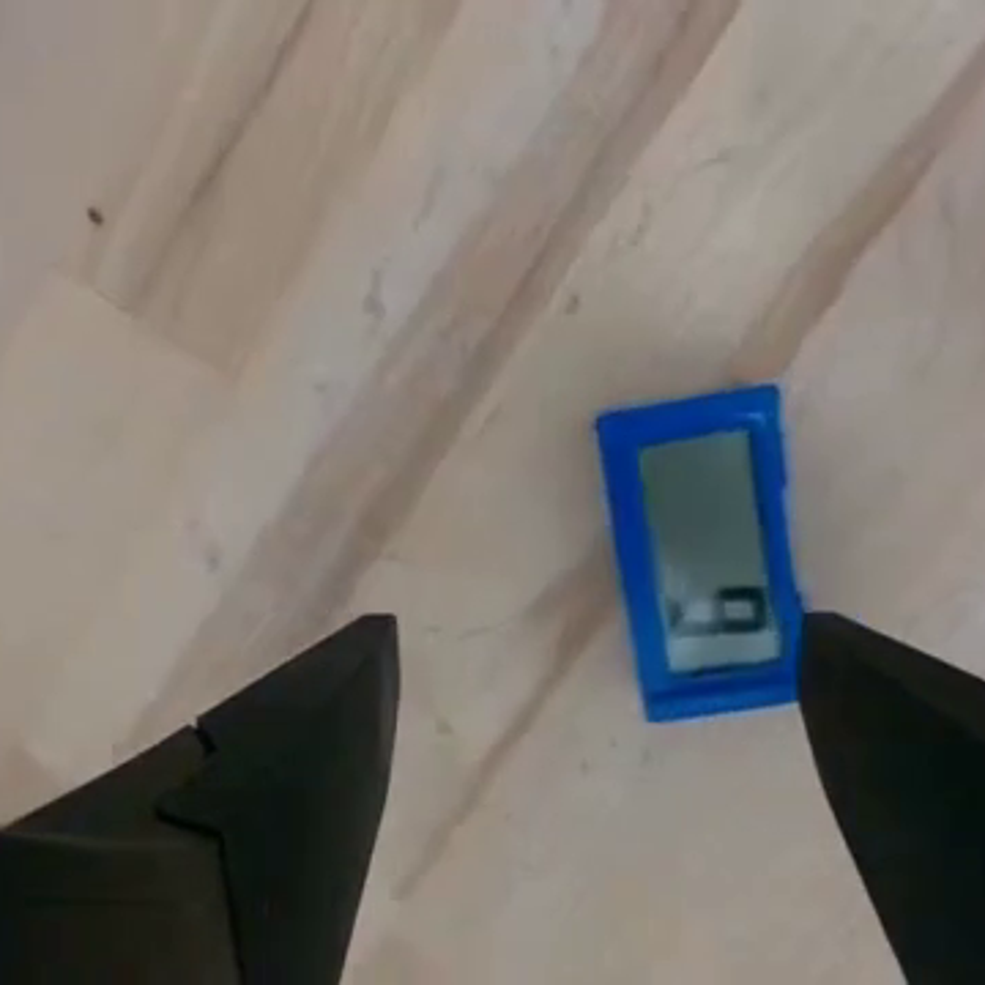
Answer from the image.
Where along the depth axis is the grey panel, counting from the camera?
Approximately 17.3 cm.
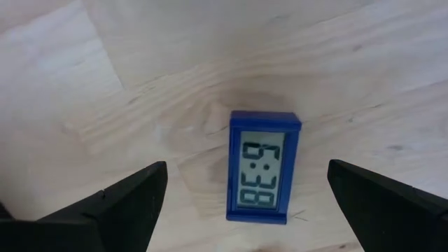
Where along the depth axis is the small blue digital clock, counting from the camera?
Approximately 13.0 cm.
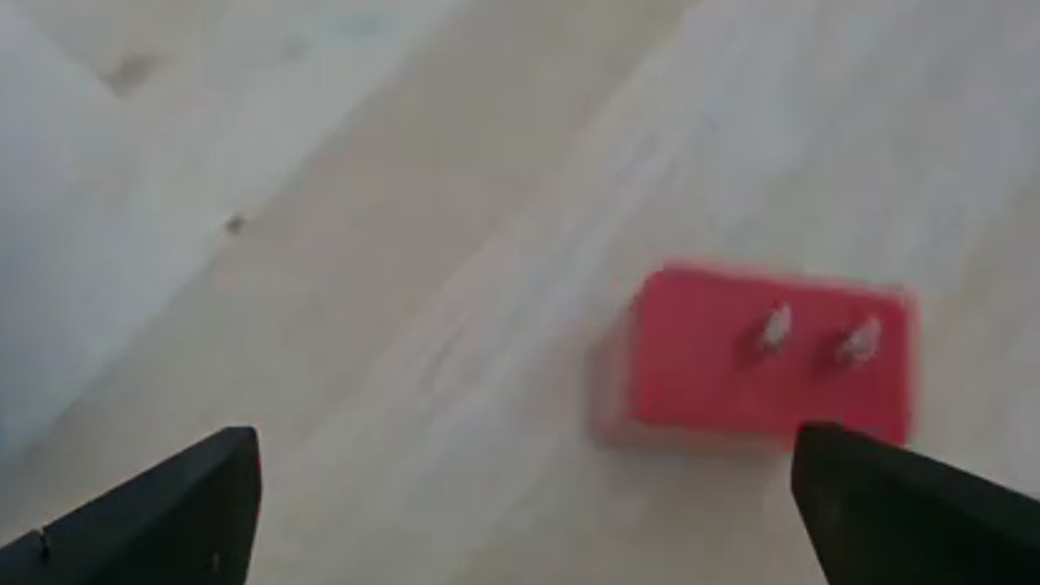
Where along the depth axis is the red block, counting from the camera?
Approximately 12.9 cm.
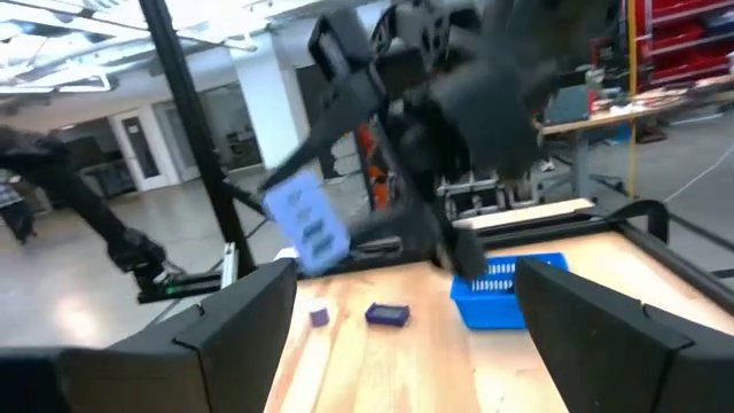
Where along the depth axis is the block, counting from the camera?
Approximately 19.2 cm.
